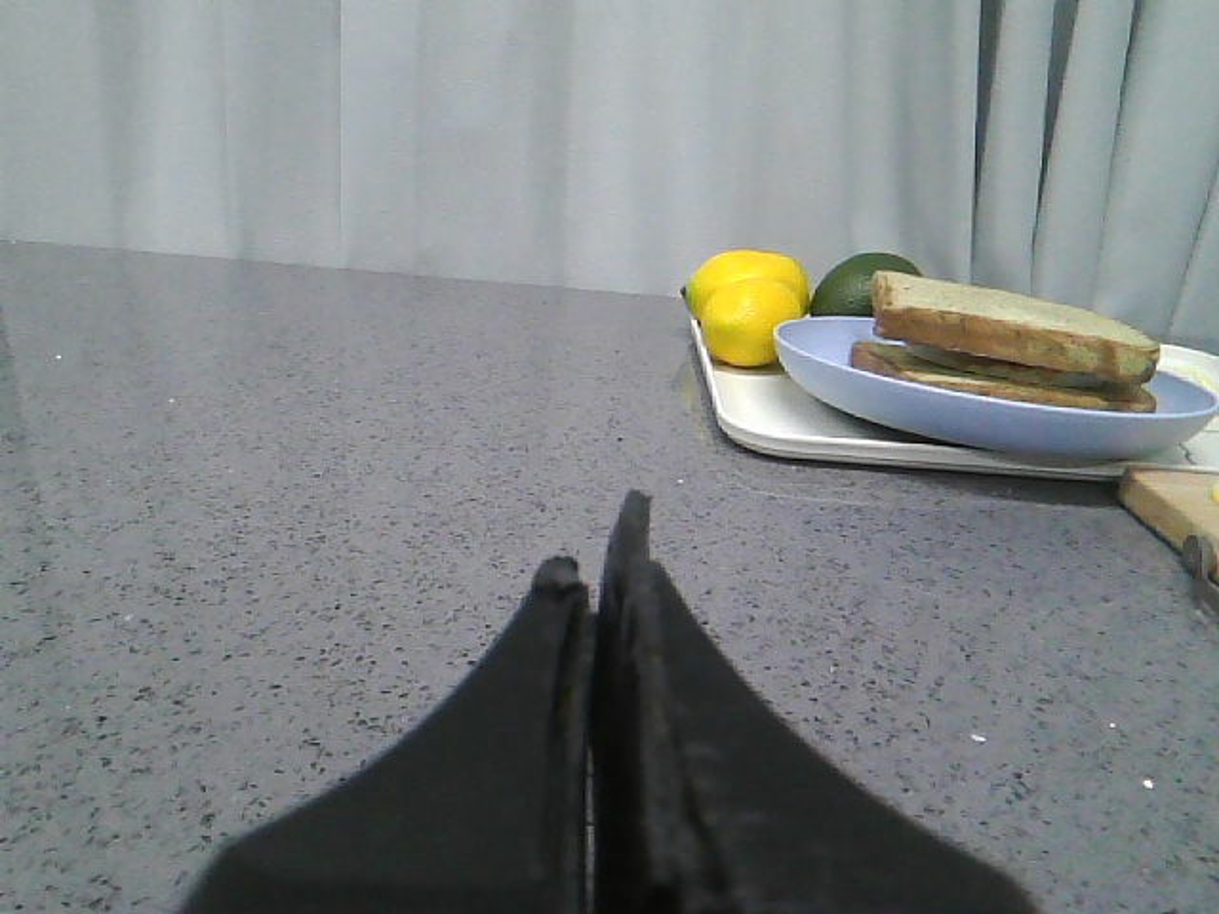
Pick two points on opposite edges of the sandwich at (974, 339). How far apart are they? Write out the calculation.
Real span ≈ 13.6 cm
Edge pixels: (874, 322), (1154, 371)
Span in the image = √((1154 − 874)² + (371 − 322)²) = 284 px
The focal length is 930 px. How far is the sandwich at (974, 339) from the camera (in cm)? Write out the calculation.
Distance from the camera = focal length × real span / span in the image = 930 × 13.6 / 284 = 44.5 cm
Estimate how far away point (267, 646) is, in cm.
27.9
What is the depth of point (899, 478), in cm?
44.4
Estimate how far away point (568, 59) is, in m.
0.72
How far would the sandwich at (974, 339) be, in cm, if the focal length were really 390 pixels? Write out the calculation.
Distance from the camera = focal length × real span / span in the image = 390 × 13.6 / 284 = 18.7 cm
